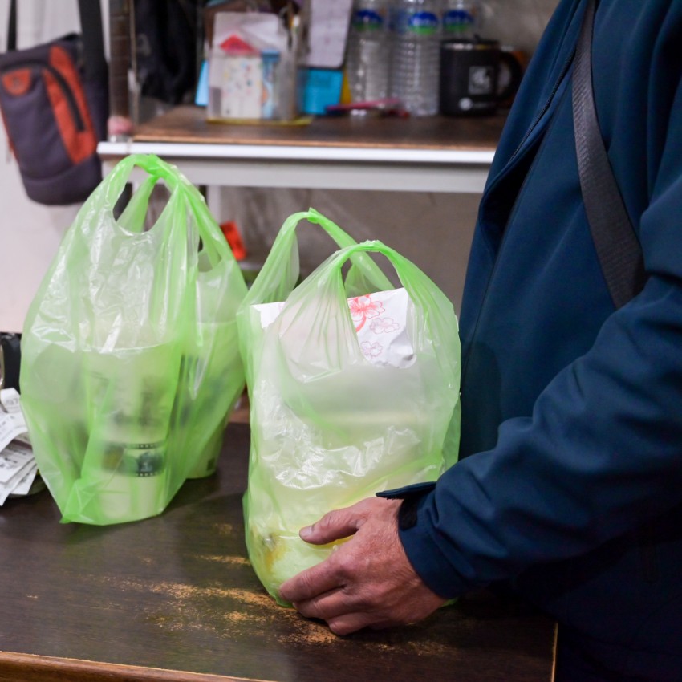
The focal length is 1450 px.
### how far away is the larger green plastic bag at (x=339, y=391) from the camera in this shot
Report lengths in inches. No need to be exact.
about 45 in

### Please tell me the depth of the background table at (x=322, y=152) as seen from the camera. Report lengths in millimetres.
about 1685 mm

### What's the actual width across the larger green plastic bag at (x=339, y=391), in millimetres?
about 170 mm

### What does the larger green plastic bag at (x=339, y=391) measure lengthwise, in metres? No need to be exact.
about 0.30 m

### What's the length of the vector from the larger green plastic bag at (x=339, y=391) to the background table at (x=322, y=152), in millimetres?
about 610 mm

